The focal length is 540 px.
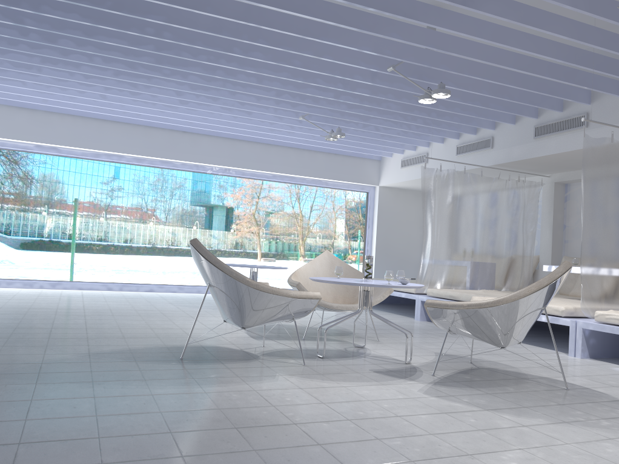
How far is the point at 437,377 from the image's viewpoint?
129 inches

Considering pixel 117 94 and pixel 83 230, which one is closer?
pixel 117 94

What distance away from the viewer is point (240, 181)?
10308mm

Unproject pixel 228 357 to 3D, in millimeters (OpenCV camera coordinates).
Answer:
(-523, 815, 3475)

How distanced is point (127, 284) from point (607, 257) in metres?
6.23

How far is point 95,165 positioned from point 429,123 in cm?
575

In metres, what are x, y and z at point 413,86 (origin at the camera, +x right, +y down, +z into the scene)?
(1.08, -1.51, 5.57)

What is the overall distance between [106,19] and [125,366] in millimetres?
2917

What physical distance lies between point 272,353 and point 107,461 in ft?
6.74

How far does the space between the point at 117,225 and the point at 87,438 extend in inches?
315

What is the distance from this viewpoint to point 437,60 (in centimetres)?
485

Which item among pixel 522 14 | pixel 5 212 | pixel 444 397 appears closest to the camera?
pixel 444 397

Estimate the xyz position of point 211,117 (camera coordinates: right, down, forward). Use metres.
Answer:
(-1.31, -1.54, 7.21)

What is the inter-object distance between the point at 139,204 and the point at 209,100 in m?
3.73

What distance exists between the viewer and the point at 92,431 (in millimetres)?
1970

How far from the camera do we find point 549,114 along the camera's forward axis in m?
6.11

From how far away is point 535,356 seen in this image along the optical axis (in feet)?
14.1

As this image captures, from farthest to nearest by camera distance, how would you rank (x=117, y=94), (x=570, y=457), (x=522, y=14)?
1. (x=117, y=94)
2. (x=522, y=14)
3. (x=570, y=457)

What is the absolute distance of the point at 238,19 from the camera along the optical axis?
13.5 ft

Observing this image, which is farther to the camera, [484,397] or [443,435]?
[484,397]

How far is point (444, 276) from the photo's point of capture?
258 inches

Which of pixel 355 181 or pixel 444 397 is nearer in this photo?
pixel 444 397

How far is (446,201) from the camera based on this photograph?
21.7ft
